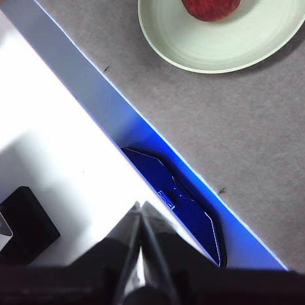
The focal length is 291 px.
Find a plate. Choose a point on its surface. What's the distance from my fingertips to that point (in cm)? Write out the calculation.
Where the fingertips would meet: pixel (141, 210), depth: about 13.4 cm
Plate: pixel (234, 45), depth: about 34.7 cm
Forward = object depth - fingertip depth = 34.7 - 13.4 = 21.3 cm
Right of the fingertips: about 10.9 cm
Down from the fingertips: about -15.5 cm
Distance = sqrt(forward^2 + right^2 + down^2) = sqrt(21.3^2 + 10.9^2 + (-15.5)^2) = 28.5 cm
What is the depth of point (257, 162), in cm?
32.2
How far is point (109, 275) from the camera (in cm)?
6.3
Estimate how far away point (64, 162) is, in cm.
38.4
